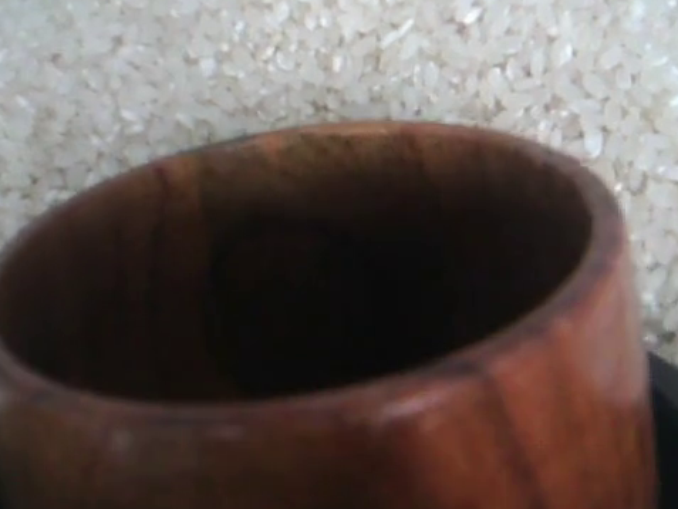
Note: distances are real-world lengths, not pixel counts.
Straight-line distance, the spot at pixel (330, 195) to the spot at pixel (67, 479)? approx 5.9 centimeters
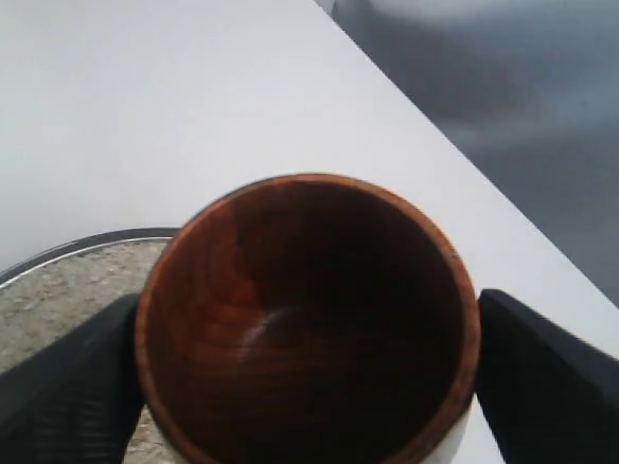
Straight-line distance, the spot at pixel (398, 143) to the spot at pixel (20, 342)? approx 30.5 centimeters
